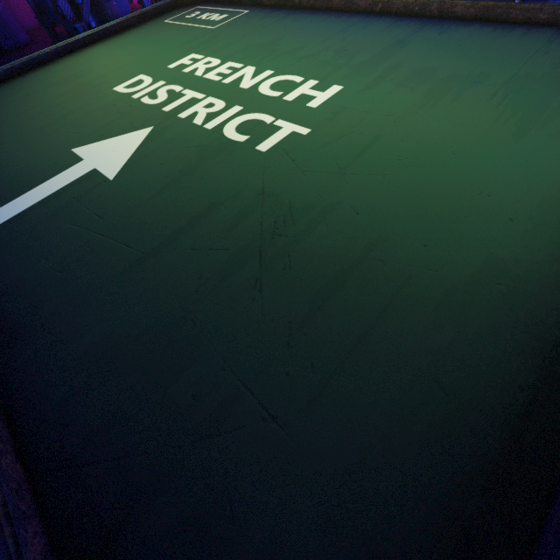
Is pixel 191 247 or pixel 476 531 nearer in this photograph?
pixel 476 531

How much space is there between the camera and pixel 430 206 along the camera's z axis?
5.60 ft

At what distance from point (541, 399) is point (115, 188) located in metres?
2.91

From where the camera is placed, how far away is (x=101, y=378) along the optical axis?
138cm

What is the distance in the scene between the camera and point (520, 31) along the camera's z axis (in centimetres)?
286

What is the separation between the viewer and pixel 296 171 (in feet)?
6.83

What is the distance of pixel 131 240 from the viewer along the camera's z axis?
1.92 metres

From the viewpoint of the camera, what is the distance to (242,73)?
3.27m

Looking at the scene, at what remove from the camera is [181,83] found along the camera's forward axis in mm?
3357

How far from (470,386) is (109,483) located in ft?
4.94

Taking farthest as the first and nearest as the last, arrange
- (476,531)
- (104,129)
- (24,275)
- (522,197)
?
1. (104,129)
2. (24,275)
3. (522,197)
4. (476,531)

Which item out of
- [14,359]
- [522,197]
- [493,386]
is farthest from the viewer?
[522,197]

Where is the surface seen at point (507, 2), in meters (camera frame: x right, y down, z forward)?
(2.39, -2.93, 2.95)

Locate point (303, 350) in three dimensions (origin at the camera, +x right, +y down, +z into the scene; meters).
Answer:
(0.11, 0.33, 1.32)

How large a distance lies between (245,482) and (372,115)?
2.67m

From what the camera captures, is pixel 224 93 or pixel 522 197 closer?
pixel 522 197

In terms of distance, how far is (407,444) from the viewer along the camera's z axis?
106 centimetres

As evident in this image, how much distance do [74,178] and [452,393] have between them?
10.4ft

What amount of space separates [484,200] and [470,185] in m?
0.15

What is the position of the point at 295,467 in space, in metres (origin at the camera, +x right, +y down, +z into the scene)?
(0.06, 0.71, 1.07)

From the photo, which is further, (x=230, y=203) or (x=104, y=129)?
(x=104, y=129)

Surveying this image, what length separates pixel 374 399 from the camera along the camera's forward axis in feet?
3.80

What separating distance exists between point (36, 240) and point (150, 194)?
878mm
